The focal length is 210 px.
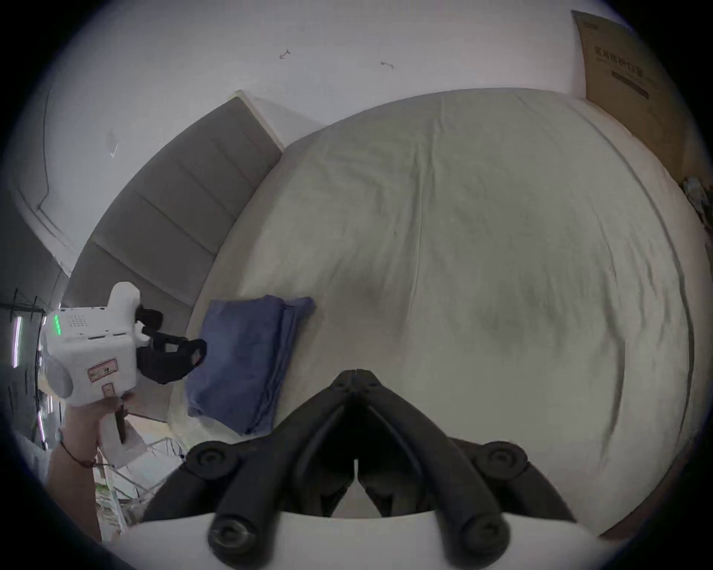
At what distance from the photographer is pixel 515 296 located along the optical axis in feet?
0.571

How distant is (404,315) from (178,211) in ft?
2.017

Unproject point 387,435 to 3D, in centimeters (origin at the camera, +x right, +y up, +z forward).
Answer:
(1.1, -5.4, 6.3)

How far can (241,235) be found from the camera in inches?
20.10

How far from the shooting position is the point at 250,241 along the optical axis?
461 millimetres

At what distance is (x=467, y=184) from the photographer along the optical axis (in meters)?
0.267

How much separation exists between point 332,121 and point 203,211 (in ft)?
2.140

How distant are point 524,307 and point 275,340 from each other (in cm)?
29.6

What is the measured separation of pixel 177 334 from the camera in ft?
1.332

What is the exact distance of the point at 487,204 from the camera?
236 mm

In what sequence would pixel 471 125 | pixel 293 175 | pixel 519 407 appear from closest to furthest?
1. pixel 519 407
2. pixel 471 125
3. pixel 293 175

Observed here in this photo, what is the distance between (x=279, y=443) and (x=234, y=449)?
0.056ft

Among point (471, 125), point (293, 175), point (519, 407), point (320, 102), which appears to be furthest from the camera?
point (320, 102)

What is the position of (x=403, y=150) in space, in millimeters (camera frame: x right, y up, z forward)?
(100, 287, 382)

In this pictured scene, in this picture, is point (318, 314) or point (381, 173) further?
point (381, 173)

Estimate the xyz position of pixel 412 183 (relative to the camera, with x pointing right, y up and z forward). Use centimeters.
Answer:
(9.3, 16.8, 31.5)

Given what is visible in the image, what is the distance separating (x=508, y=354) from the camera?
0.155 metres

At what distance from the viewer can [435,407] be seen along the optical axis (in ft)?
0.534

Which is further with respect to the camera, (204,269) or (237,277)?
(204,269)

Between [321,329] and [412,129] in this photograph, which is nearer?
[321,329]

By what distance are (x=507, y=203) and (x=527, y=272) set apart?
11.0 cm

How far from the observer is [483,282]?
7.76 inches

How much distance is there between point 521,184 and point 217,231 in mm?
738
